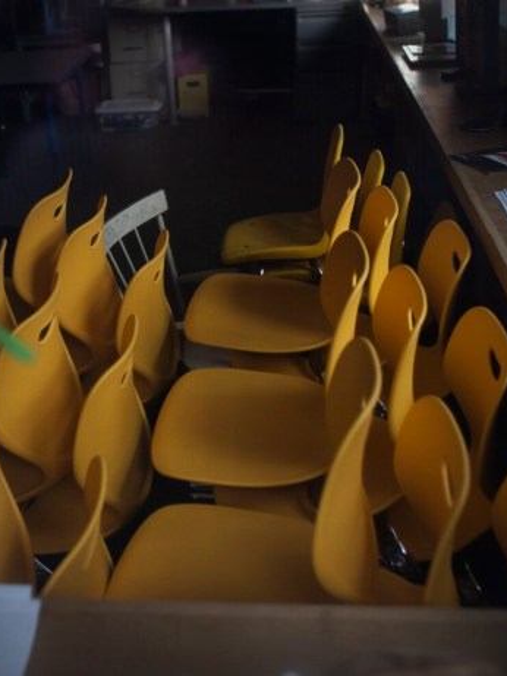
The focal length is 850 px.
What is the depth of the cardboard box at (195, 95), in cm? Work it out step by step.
Endpoints: (193, 73), (193, 117)
Actual span ≈ 36.0 cm
Span in the image = 117 - 73 = 44 px
Depth = focal length * actual span / span in the image = 850 * 36.0 / 44 = 695.5 cm
